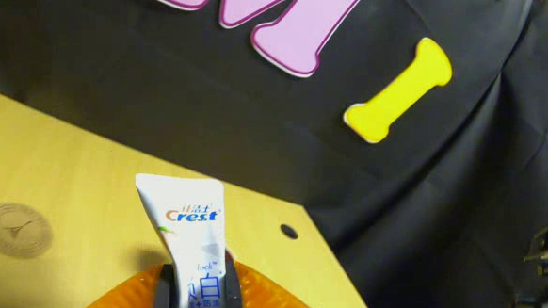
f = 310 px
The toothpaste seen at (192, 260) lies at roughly 11.7 centimeters from the camera.
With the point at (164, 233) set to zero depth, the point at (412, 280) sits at 70.6 centimeters.
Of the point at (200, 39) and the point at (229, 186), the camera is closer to the point at (200, 39).
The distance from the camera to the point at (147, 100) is 50.4 centimeters.
